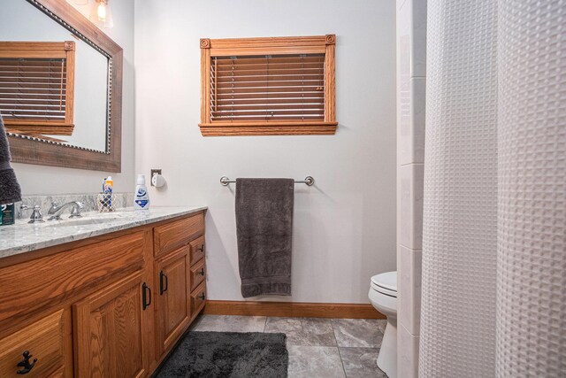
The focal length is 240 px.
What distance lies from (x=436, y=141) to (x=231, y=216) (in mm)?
1532

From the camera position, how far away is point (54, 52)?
4.07 feet

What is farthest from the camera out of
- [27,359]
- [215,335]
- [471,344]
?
[215,335]

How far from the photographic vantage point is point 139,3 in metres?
1.85

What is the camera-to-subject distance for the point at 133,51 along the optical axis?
6.11 ft

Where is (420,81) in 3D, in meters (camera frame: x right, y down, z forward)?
(0.43, -0.34, 0.75)

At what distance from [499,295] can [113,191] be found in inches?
79.0

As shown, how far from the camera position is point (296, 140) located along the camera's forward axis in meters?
1.79

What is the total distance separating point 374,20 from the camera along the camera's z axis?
175 centimetres

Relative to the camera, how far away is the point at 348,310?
176 centimetres

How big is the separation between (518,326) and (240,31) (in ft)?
6.99

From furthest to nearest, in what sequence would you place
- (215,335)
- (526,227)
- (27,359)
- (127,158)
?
(127,158) > (215,335) > (27,359) > (526,227)

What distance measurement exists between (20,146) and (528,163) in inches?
66.3

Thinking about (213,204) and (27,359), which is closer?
(27,359)

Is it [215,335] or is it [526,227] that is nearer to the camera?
[526,227]

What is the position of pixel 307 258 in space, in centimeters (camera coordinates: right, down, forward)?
(18, 52, 179)

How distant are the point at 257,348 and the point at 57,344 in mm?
1005

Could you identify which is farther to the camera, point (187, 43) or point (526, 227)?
point (187, 43)

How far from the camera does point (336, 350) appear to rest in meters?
1.40

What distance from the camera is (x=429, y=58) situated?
56 centimetres

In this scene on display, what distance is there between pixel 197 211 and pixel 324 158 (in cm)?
98

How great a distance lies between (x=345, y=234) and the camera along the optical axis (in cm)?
178

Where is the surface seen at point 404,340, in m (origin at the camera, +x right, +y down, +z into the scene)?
(0.42, 0.52, 0.82)
